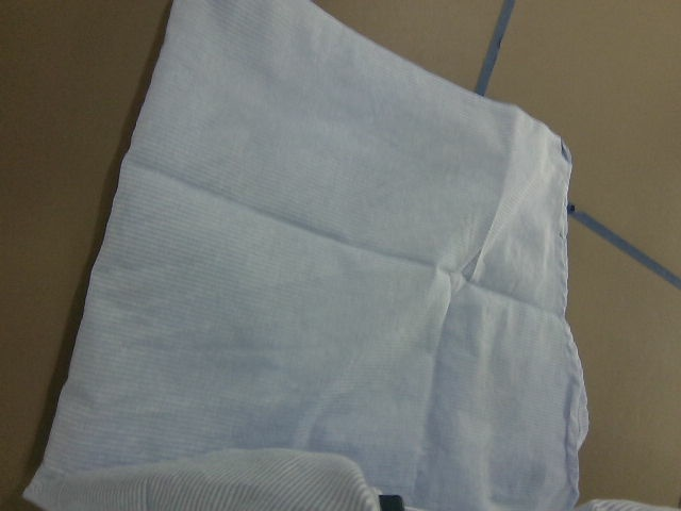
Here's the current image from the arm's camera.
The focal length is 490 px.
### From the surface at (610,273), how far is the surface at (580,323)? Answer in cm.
about 5.5 cm

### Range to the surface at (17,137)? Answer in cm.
about 24.2 cm

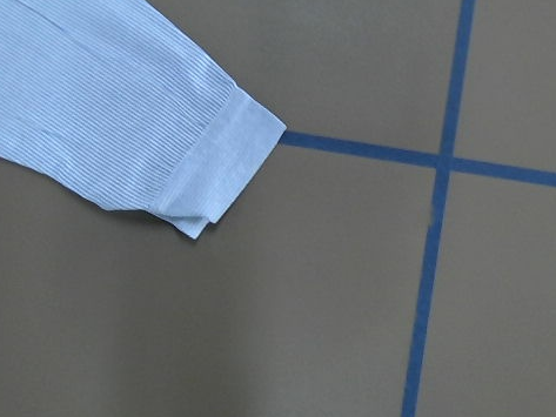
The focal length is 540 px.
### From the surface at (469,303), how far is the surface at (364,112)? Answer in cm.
about 15.2 cm

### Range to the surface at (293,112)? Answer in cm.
about 38.1 cm

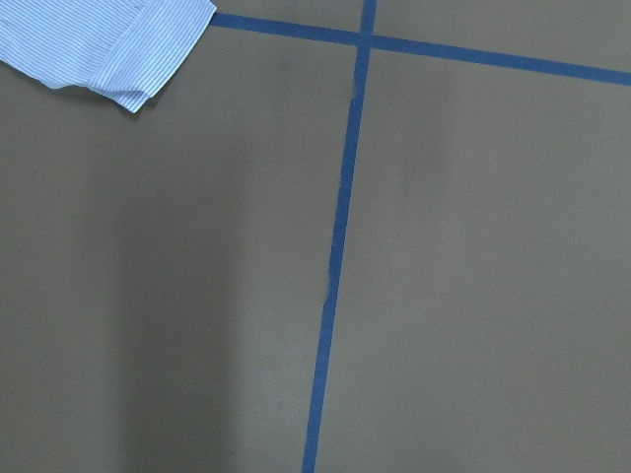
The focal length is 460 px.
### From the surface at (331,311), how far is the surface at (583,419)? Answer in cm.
about 22.4 cm

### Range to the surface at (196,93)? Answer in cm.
about 34.3 cm

